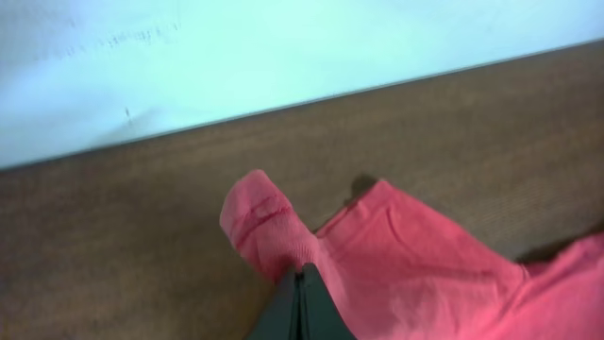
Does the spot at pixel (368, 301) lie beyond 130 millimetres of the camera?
Yes.
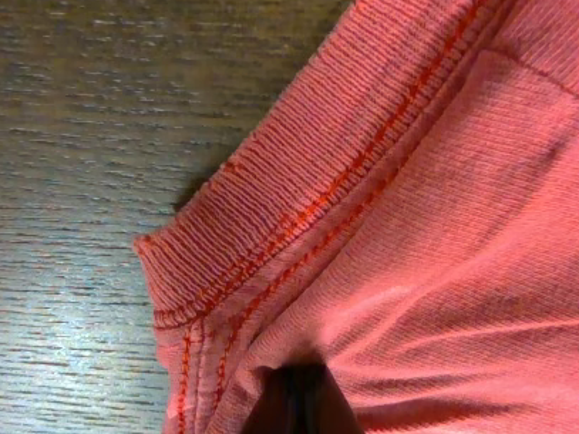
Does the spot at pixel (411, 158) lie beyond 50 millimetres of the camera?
Yes.
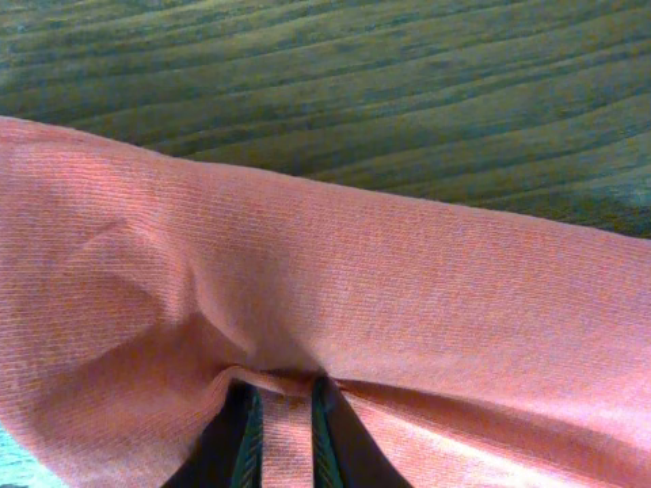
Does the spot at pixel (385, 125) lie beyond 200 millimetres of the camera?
No.
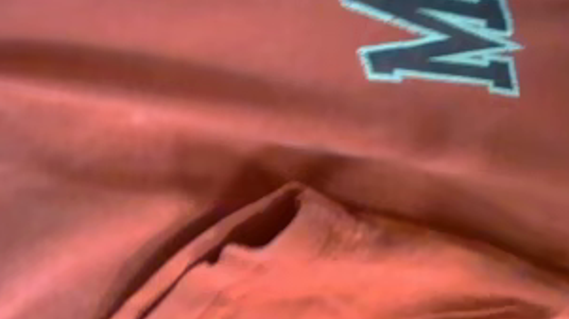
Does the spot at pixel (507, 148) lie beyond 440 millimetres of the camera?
No.
